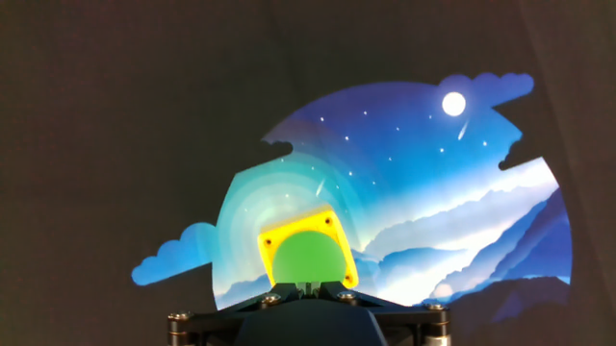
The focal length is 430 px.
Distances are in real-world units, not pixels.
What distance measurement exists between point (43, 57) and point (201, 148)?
0.167 m

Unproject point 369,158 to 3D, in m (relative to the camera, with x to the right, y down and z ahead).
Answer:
(0.056, -0.021, 0.425)

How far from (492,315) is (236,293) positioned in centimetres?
26.0

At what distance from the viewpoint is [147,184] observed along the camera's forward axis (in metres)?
0.418

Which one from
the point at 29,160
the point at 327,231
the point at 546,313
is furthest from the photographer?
the point at 546,313

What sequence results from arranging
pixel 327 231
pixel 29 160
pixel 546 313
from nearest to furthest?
pixel 327 231 → pixel 29 160 → pixel 546 313

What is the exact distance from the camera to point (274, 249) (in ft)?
1.188

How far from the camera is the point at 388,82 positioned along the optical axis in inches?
16.53

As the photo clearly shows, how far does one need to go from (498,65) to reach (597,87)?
10.3 centimetres

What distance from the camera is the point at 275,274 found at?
34.9 centimetres

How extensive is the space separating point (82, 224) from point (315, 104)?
0.252 m

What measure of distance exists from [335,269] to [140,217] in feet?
0.659

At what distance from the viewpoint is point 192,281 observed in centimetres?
42.8

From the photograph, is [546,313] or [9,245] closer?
[9,245]

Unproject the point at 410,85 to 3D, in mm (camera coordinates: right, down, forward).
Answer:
(95, -91, 421)

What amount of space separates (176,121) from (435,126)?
0.819ft

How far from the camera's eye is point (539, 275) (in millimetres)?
442

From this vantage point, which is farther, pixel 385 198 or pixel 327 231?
pixel 385 198

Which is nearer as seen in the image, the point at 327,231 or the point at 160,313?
the point at 327,231

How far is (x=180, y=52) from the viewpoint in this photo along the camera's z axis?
0.410 metres

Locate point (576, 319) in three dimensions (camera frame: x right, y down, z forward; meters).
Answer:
(0.272, 0.145, 0.448)

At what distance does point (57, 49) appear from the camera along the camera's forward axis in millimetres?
405

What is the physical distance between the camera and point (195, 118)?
16.34 inches
